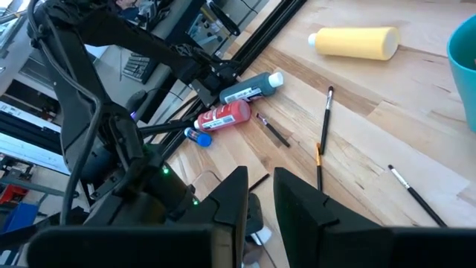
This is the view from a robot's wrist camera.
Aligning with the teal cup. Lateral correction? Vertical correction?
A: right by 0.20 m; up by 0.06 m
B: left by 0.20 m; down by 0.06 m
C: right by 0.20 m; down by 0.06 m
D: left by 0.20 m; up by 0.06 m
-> A: right by 0.20 m; up by 0.06 m
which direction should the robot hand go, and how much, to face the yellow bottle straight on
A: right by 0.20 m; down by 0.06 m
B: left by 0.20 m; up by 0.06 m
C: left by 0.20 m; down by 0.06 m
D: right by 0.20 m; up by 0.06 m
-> D: right by 0.20 m; up by 0.06 m
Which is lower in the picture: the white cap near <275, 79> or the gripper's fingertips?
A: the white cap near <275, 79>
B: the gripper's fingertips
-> B: the gripper's fingertips
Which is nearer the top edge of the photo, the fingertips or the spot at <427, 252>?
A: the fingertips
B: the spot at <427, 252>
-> A: the fingertips
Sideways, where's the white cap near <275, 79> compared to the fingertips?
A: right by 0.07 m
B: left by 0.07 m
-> A: right by 0.07 m
